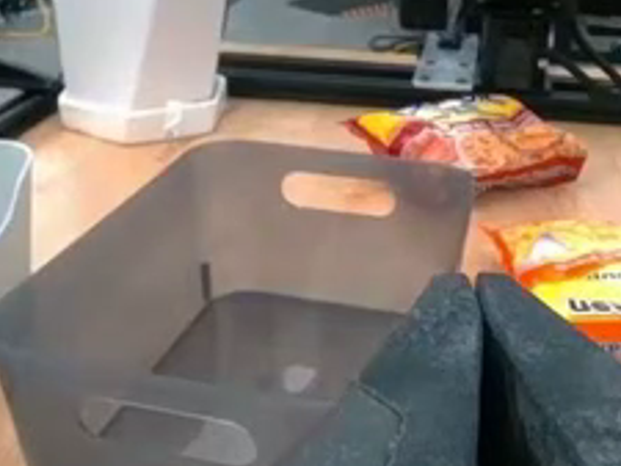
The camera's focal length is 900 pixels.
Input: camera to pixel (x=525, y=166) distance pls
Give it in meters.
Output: Somewhere near 0.569 meters.
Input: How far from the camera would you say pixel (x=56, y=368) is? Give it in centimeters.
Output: That's 30.7 centimeters.
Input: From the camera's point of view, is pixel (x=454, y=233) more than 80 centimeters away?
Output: No
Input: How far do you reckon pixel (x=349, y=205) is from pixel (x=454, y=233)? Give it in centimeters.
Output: It's about 6.2 centimeters.
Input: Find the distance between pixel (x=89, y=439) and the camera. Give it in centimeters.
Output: Close to 31.6 centimeters.
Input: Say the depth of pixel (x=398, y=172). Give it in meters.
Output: Approximately 0.436 meters.
